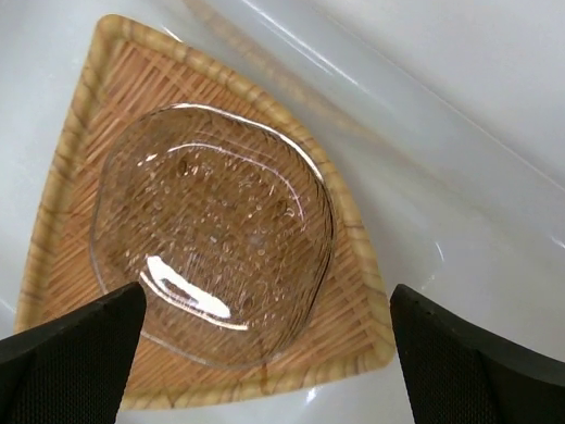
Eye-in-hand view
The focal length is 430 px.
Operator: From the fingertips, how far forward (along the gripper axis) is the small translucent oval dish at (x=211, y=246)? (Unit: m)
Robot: 0.080m
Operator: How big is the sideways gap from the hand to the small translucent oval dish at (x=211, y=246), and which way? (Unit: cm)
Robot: left by 3.8cm
